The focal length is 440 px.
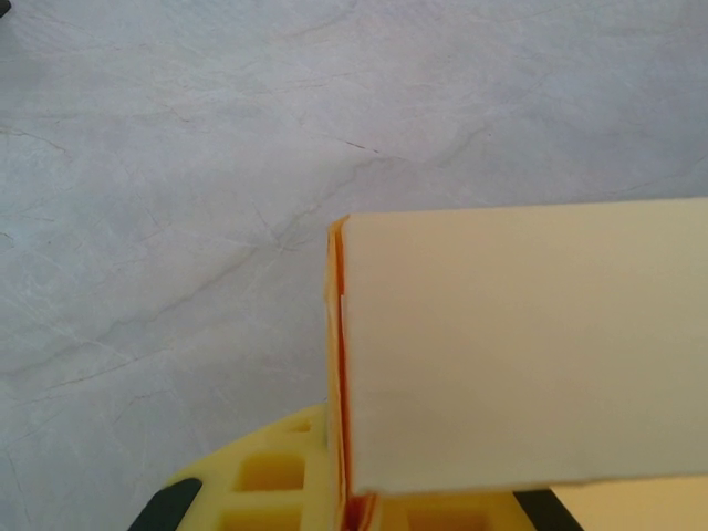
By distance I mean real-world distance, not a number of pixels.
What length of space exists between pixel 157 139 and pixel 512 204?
177mm

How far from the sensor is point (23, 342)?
0.162 m

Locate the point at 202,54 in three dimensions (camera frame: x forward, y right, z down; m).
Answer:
(0.260, -0.087, -0.128)

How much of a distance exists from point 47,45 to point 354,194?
22.8 cm

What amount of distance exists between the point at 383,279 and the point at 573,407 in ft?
0.089

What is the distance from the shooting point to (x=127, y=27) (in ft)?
0.912

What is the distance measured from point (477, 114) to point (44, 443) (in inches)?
9.17

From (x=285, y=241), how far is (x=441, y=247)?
13.0cm

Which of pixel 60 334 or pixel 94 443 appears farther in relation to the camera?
pixel 60 334

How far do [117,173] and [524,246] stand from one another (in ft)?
0.672

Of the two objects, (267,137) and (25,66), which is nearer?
(267,137)

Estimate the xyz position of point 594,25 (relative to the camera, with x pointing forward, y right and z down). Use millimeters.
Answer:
(268, 154, -150)

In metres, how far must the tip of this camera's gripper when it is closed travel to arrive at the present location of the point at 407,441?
0.049

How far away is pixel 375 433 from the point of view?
47 mm

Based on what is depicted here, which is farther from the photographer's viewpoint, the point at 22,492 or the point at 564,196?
the point at 564,196

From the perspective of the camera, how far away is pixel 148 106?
0.770 ft

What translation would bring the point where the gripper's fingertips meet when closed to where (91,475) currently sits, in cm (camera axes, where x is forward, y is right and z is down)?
(4.5, -8.3, 3.1)

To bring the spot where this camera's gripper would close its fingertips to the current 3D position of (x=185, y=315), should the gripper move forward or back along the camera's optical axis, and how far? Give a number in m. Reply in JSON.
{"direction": "forward", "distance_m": 0.074}

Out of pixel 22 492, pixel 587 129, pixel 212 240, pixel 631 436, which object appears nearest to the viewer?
pixel 631 436

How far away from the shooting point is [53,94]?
0.795 feet

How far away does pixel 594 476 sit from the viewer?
0.045m

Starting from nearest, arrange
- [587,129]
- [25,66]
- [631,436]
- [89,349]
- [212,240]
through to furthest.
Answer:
[631,436] → [89,349] → [212,240] → [587,129] → [25,66]

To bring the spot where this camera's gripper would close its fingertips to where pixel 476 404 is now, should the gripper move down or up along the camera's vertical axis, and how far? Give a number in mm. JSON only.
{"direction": "up", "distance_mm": 20}

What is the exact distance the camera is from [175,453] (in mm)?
140

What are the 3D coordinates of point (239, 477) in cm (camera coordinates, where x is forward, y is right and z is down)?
(6.3, -1.6, 3.1)

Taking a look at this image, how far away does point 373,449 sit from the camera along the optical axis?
0.047 m

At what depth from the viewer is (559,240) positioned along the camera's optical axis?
2.40 inches
